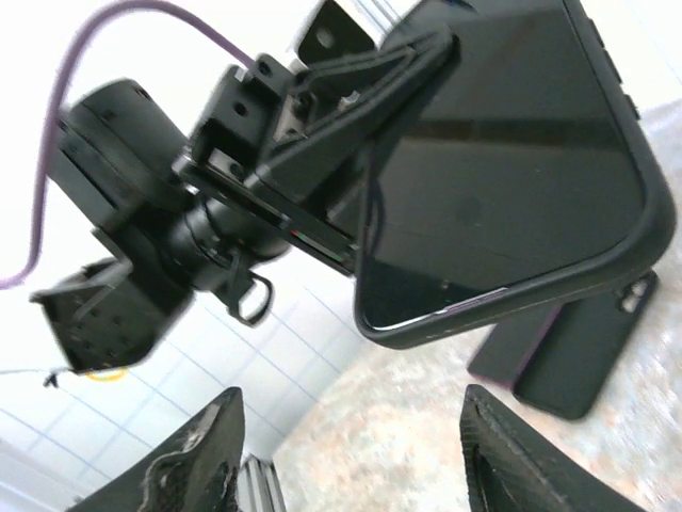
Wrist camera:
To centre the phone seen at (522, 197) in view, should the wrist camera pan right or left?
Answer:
right
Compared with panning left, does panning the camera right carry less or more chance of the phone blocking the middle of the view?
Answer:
more
